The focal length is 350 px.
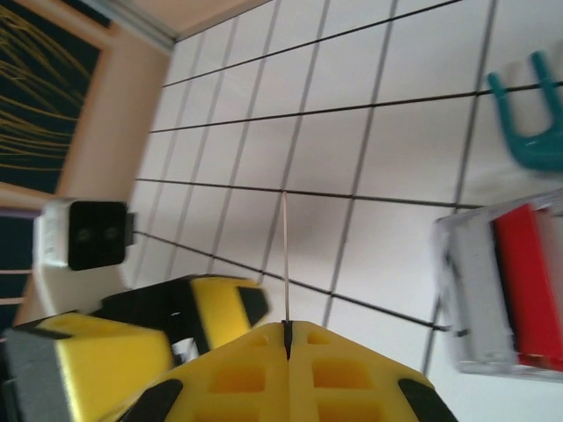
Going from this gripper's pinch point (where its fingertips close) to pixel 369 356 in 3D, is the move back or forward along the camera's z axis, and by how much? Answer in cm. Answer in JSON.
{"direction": "back", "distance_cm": 2.2}

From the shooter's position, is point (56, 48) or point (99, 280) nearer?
point (99, 280)

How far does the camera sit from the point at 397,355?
29.0 centimetres

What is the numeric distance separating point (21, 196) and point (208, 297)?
22.88 inches

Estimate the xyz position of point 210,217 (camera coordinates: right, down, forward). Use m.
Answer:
(-0.102, 0.004, 0.505)

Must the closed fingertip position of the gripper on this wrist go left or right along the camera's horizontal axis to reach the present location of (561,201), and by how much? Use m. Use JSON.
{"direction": "right", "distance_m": 0.172}

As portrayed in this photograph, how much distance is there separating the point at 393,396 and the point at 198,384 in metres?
0.034

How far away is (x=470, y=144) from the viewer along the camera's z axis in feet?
0.951

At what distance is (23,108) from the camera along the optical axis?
2.012ft

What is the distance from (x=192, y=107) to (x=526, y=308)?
56.9 centimetres

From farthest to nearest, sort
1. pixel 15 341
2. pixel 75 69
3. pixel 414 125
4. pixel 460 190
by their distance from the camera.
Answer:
1. pixel 75 69
2. pixel 414 125
3. pixel 460 190
4. pixel 15 341

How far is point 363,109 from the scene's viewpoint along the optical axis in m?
0.370

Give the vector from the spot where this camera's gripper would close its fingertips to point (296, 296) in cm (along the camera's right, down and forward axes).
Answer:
(1.5, 5.3, 27.9)

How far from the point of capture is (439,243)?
0.288 meters

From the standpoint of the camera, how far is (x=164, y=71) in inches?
28.72

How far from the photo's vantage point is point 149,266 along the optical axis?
1.920 ft

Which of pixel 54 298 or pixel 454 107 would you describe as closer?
pixel 54 298

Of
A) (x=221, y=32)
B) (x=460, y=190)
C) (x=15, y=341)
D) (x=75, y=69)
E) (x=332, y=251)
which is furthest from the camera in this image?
(x=75, y=69)

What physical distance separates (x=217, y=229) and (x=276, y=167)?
4.93 inches

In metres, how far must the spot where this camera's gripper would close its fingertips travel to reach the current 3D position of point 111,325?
0.094

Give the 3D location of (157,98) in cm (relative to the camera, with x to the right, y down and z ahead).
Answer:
(-25.9, -24.2, 72.2)

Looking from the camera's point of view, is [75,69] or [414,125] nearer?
[414,125]

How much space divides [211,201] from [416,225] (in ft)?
0.999

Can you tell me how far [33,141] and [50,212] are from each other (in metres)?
0.549

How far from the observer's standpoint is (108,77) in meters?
0.706

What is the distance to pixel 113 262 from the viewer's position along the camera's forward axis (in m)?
0.218

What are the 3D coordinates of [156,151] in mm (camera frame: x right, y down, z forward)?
(-242, -122, 669)
